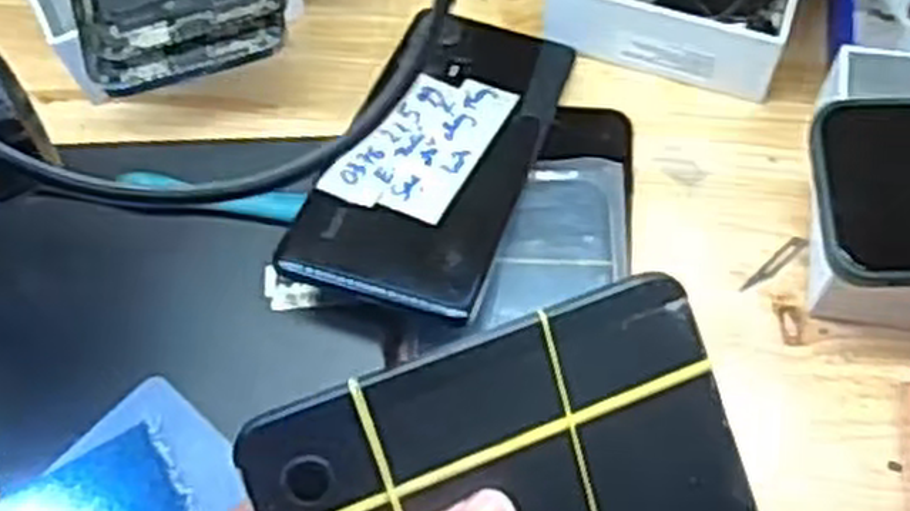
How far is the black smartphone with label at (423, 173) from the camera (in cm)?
44.0
